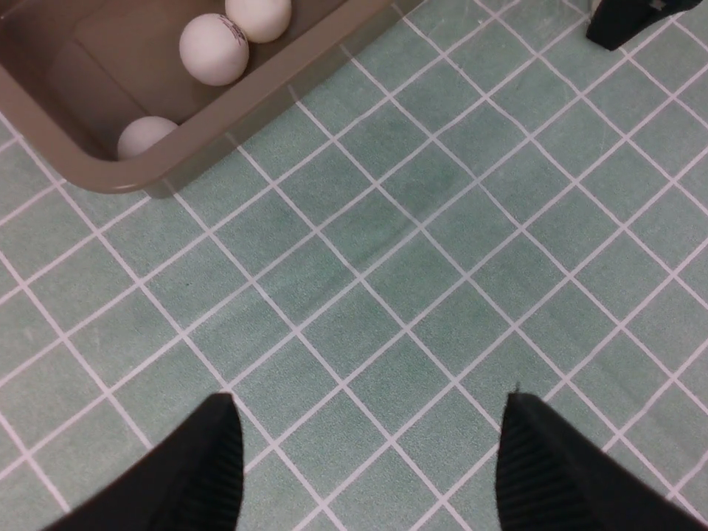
the spot at (x=504, y=127) camera depth ... 43cm
the spot at (x=524, y=368) compared to the spot at (x=680, y=82), nearer ... the spot at (x=524, y=368)
the spot at (x=211, y=68) observed depth ... 39cm
camera-nearest of the spot at (x=533, y=405) and the spot at (x=329, y=271) ... the spot at (x=533, y=405)
distance camera to the spot at (x=91, y=490) ... 33cm
